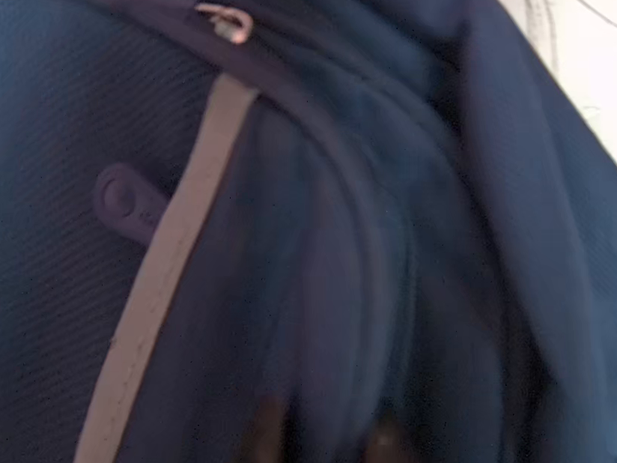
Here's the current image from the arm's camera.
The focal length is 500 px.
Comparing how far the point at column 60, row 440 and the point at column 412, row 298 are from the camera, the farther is the point at column 60, row 440.
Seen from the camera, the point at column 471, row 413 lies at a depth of 3.7 inches.
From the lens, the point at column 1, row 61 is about 4.7 inches away.
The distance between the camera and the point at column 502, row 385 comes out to 3.7 inches.
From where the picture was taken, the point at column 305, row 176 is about 3.8 inches away.
